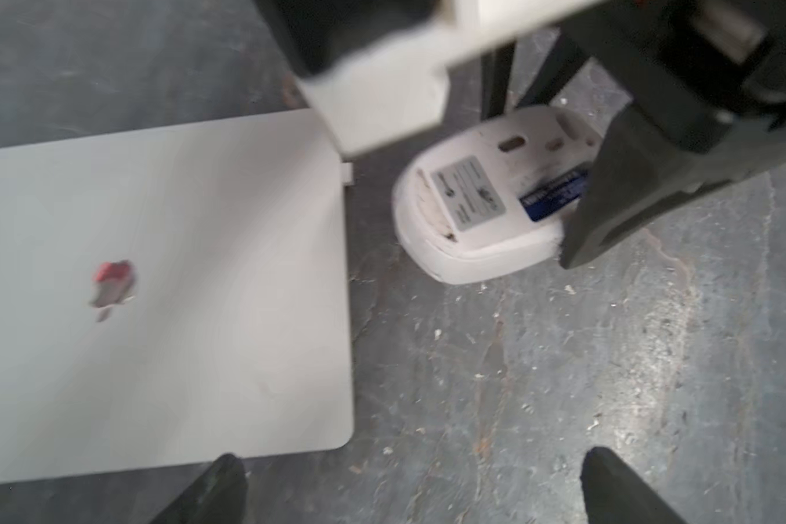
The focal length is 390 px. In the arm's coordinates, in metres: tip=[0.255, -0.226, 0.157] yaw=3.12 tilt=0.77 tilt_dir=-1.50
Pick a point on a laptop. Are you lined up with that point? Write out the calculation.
Laptop: at (30, 280)
Where the gripper would land, going straight down: (433, 421)
Error right in the picture ≈ -0.273 m
Error up in the picture ≈ 0.082 m
Picture right, in the arm's axes = (cos(yaw), sin(yaw)) = (cos(3.12), sin(3.12)) = (-1.000, 0.022)
Picture up, in the arm's axes = (-sin(yaw), cos(yaw)) = (-0.022, -1.000)
Move = error right × picture right + error up × picture up = -0.273 × (-1.000, 0.022) + 0.082 × (-0.022, -1.000) = (0.271, -0.088) m
Goal = tip + move = (0.255, -0.226) + (0.271, -0.088) = (0.526, -0.314) m
Length of the move = √(0.271² + (-0.088)²) = 0.285 m
Lined up (within 0.02 m)? 0.285 ≥ 0.02, so no
